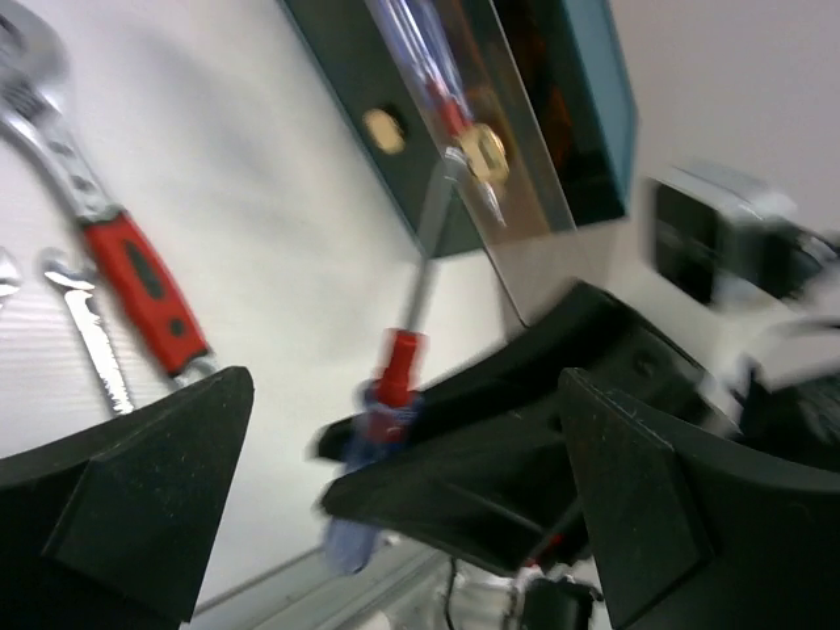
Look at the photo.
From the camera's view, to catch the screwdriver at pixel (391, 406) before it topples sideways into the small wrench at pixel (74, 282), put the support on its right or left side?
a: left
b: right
a
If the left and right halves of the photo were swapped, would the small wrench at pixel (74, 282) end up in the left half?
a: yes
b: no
b
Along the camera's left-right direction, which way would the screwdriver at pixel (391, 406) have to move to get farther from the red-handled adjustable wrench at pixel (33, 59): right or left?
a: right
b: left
a
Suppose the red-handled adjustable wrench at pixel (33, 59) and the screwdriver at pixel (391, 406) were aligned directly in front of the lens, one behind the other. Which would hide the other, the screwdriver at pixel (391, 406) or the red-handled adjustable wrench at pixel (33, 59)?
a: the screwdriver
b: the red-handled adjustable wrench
a
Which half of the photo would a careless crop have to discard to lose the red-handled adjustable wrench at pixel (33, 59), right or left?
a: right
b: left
b
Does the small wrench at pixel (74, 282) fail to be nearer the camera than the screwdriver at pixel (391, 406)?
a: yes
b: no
a
